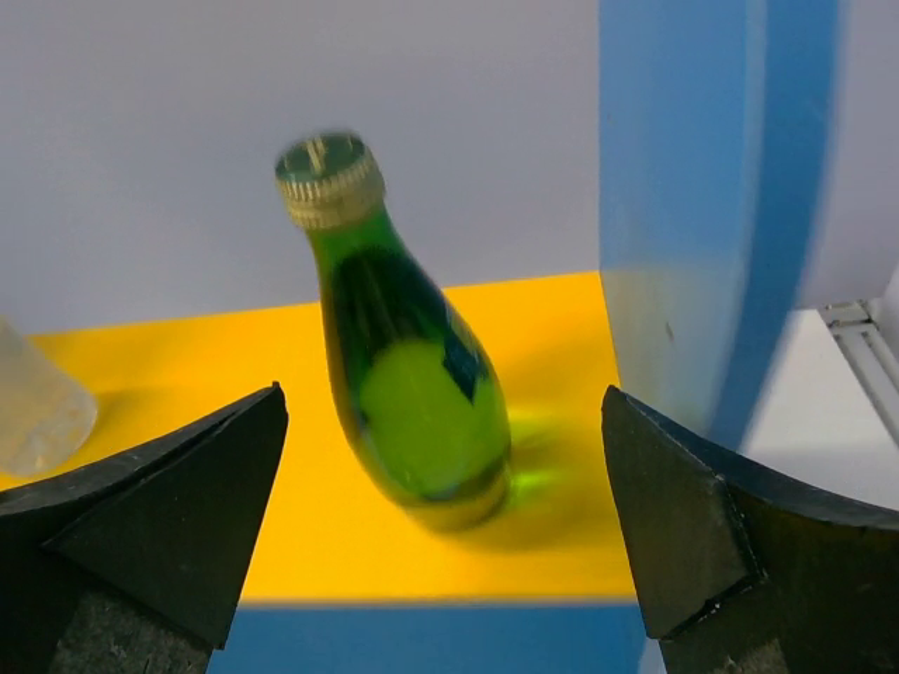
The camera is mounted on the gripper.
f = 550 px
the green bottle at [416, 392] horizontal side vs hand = Left.
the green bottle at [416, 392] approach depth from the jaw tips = 0.03 m.
